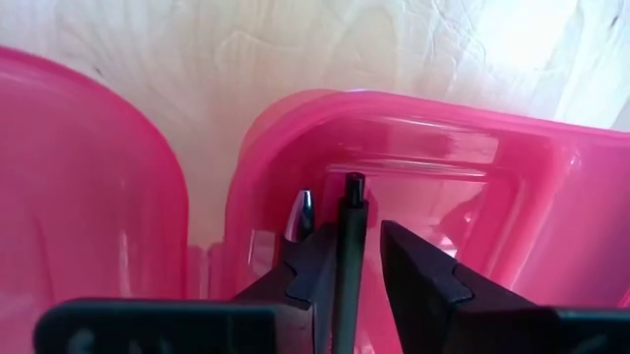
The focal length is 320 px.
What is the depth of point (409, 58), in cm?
10.2
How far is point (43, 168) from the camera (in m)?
0.08
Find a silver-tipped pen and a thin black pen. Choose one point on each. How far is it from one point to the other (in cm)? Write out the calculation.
Silver-tipped pen: at (300, 210), depth ≈ 10.2 cm
Thin black pen: at (351, 198), depth ≈ 10.2 cm
Difference in the image plane ≈ 1.7 cm
Depth difference = 10.2 - 10.2 = 0.0 cm
Distance = √(difference in the image plane² + depth difference²) = √(1.7² + 0.0²) = 1.7 cm
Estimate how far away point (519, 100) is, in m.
0.12
